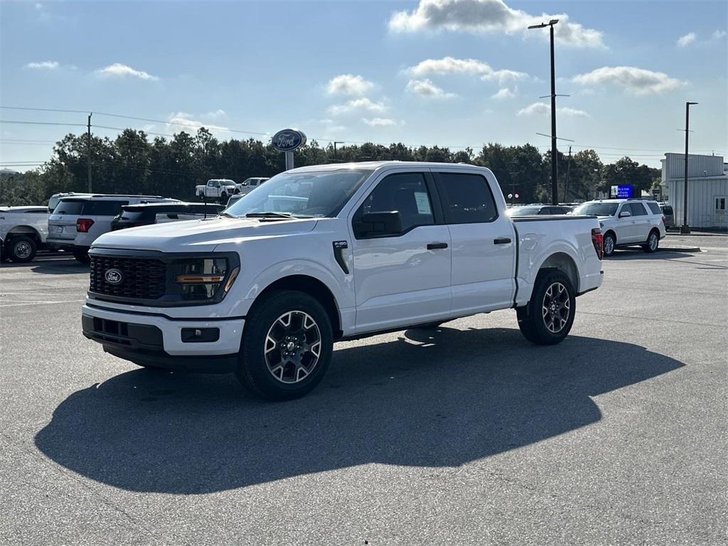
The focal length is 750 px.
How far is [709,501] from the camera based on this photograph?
414cm

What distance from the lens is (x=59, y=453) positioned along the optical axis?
4906 mm

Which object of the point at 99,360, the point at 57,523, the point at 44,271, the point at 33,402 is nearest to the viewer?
the point at 57,523

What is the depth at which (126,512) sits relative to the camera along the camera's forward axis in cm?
395

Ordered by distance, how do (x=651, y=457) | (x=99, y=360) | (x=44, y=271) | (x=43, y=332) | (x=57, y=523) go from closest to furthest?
1. (x=57, y=523)
2. (x=651, y=457)
3. (x=99, y=360)
4. (x=43, y=332)
5. (x=44, y=271)

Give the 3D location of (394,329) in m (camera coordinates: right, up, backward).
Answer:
(0.29, -0.53, -7.12)

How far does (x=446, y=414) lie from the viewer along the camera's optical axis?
230 inches

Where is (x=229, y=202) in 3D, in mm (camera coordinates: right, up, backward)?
(-2985, 1560, -16797)

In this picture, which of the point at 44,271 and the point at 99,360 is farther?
the point at 44,271

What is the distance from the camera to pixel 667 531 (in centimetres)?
376

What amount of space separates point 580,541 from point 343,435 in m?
2.06

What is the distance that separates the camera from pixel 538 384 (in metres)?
6.81

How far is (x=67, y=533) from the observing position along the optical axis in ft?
12.1

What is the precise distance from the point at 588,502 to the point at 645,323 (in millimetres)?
6804

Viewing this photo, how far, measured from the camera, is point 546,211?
24.2 metres

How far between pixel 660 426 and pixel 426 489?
2.19 meters

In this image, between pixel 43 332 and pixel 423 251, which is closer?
pixel 423 251

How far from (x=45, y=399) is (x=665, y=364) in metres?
5.91

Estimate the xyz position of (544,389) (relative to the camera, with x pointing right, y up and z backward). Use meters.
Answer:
(1.58, -1.03, -6.62)

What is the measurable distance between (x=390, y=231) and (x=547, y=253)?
2763 millimetres

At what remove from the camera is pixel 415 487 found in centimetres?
434

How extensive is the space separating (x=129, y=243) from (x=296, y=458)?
2.42 m

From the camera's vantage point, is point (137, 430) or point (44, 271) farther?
point (44, 271)
